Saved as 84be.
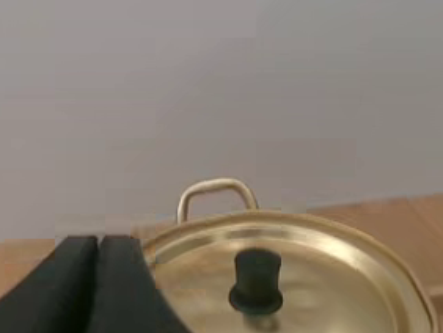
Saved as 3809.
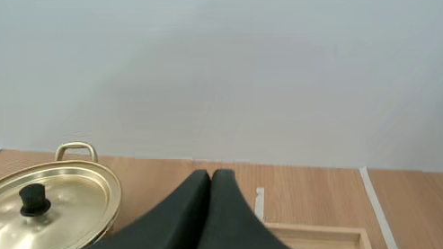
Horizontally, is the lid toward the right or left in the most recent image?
left
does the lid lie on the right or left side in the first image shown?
right
